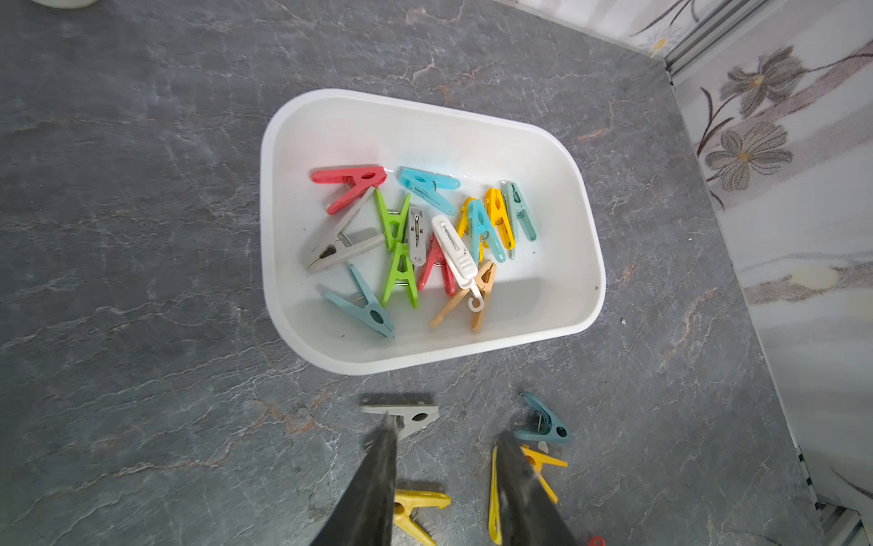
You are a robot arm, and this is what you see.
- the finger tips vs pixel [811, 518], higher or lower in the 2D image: higher
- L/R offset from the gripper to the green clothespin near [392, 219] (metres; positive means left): 0.04
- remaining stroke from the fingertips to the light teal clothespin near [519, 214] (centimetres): 23
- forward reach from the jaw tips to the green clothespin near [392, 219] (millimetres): 170
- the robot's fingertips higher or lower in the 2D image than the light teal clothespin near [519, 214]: lower
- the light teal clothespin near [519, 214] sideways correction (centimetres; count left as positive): -8
